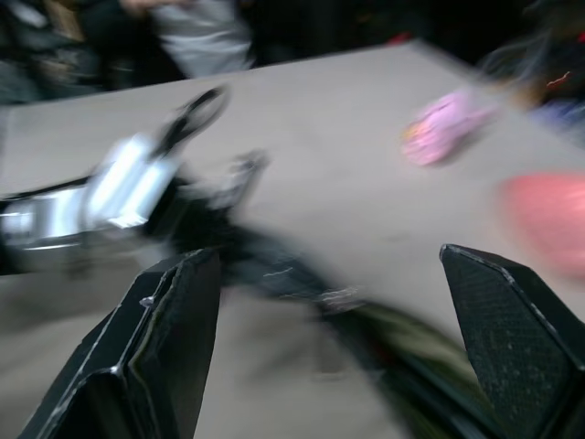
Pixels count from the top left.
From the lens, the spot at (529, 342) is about 6.5 centimeters away.
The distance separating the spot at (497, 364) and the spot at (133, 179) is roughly 19.0 centimeters.
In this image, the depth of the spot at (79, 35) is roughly 88.1 centimeters.
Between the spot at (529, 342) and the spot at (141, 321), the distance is 7.0 centimeters.
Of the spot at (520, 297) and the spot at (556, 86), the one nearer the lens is the spot at (520, 297).
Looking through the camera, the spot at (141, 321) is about 6.2 centimeters away.
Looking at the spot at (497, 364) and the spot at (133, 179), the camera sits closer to the spot at (497, 364).
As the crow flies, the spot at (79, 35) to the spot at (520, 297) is 109.7 centimeters.
